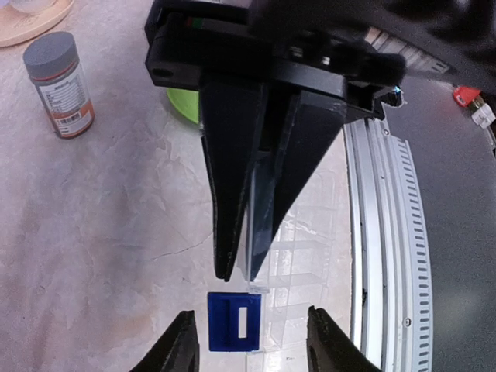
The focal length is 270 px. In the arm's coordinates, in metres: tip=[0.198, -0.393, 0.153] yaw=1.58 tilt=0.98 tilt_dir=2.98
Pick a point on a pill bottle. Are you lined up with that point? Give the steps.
Pill bottle: pixel (52, 63)
Where the gripper would land if lowered straight down: (252, 321)
Error right in the image ≈ -0.160 m
Error up in the image ≈ 0.174 m
Image right, in the arm's axes = (cos(yaw), sin(yaw)) = (cos(1.58), sin(1.58)) = (-0.009, 1.000)
Image up, in the arm's axes = (-sin(yaw), cos(yaw)) = (-1.000, -0.009)
Move = error right × image right + error up × image up = -0.160 × (-0.009, 1.000) + 0.174 × (-1.000, -0.009) = (-0.173, -0.162) m
New position = tip + move = (0.198, -0.393) + (-0.173, -0.162) = (0.025, -0.555) m
Length of the move = √((-0.173)² + (-0.162)²) = 0.237 m
Lined up (within 0.02 m)? 0.237 ≥ 0.02, so no
